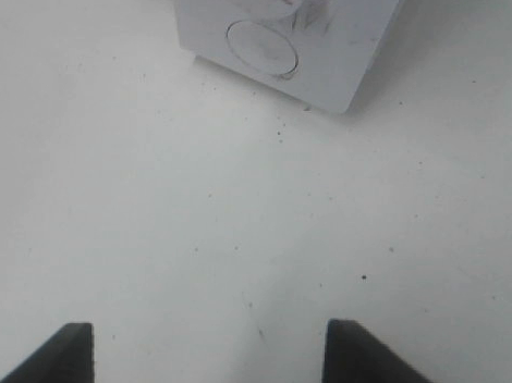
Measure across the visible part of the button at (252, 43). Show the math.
True size ≈ 3.4 cm
Opposite edges: (228, 28), (294, 68)
Size in pixels = √((294 - 228)² + (68 - 28)²) = 77 px
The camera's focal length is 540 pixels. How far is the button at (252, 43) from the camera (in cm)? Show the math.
Distance = focal length · true size / size in pixels = 540 · 3.4 / 77 = 23.8 cm
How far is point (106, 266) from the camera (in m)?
0.26
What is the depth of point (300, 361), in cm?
25.0
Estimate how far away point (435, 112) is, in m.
0.28
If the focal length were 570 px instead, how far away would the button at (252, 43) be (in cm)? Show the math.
Distance = focal length · true size / size in pixels = 570 · 3.4 / 77 = 25.2 cm
